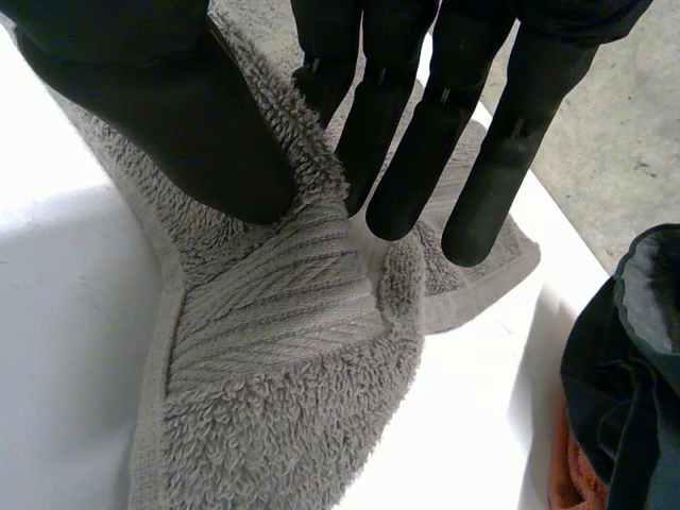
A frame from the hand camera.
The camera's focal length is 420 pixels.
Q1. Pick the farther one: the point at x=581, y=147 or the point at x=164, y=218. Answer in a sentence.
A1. I'd go with the point at x=581, y=147.

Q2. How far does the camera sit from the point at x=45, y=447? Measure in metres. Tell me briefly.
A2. 0.093 m or so.

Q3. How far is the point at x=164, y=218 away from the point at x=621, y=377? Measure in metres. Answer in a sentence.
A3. It comes to 0.245 m.

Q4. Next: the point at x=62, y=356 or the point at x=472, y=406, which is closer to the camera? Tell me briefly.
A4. The point at x=62, y=356, I think.

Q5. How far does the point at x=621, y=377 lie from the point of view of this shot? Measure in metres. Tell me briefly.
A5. Approximately 0.227 m.

